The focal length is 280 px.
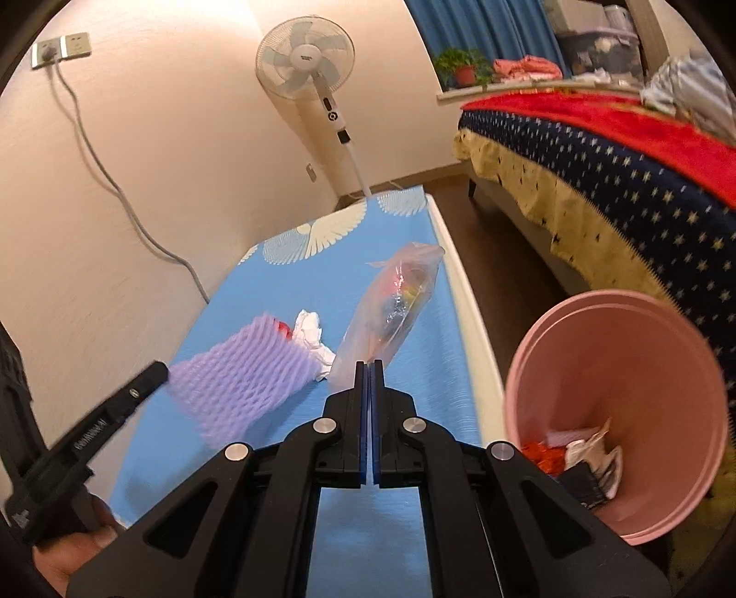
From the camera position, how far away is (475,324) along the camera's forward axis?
0.844ft

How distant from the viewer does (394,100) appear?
1.219 meters

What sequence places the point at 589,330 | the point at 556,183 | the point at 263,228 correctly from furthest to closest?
1. the point at 263,228
2. the point at 556,183
3. the point at 589,330

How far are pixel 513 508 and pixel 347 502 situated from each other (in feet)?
0.558

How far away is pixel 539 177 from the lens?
42.8 cm

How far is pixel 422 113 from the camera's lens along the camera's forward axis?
1261 mm

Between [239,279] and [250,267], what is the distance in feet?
0.139

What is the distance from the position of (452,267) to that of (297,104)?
1.463m

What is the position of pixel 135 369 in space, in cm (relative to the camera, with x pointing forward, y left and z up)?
(32.3, 36.4, -10.4)

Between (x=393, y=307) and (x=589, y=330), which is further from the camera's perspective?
(x=589, y=330)

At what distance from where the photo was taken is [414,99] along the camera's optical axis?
1210 millimetres

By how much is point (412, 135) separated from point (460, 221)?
0.632 metres

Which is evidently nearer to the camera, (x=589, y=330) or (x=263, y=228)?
(x=589, y=330)

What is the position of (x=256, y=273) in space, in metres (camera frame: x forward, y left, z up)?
(0.547, 0.227, 0.059)

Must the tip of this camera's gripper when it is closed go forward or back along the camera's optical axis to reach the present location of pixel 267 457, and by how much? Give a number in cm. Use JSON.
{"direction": "back", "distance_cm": 5.8}

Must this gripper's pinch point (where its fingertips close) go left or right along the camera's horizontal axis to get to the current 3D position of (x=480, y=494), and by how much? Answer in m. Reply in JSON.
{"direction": "right", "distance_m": 0.030}

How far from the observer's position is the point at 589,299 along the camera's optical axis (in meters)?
0.229

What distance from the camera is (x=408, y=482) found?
0.066m

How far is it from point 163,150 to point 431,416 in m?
0.676

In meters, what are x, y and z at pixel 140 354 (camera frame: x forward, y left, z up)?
(0.339, 0.363, -0.084)

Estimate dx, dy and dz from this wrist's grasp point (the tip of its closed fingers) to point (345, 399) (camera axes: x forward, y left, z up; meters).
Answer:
(-0.033, 0.009, 0.002)

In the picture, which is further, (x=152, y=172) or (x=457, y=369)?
(x=152, y=172)

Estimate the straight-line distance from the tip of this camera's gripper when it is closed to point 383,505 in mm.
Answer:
113

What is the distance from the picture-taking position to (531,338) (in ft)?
0.736

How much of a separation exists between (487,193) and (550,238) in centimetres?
46.6

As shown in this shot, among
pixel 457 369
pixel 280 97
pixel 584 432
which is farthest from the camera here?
pixel 280 97

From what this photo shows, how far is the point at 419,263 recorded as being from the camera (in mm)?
131
